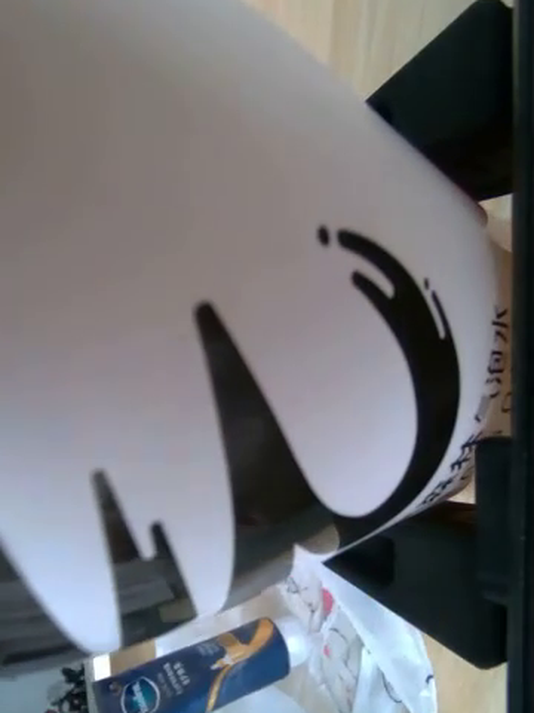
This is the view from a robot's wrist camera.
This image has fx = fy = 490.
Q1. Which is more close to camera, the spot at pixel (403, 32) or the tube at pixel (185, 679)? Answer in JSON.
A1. {"result": "spot at pixel (403, 32)"}

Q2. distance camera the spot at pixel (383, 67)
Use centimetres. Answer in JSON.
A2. {"result_cm": 32.0}

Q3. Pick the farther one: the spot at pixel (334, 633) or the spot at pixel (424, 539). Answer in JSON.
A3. {"result": "spot at pixel (334, 633)"}

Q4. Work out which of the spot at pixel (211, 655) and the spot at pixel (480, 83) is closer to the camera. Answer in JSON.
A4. {"result": "spot at pixel (480, 83)"}

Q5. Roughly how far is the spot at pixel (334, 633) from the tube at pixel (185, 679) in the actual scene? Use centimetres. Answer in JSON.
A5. {"result_cm": 13.5}

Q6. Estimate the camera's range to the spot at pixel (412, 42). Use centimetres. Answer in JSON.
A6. {"result_cm": 29.8}

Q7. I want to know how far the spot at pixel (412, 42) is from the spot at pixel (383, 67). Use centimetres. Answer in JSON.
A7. {"result_cm": 2.5}

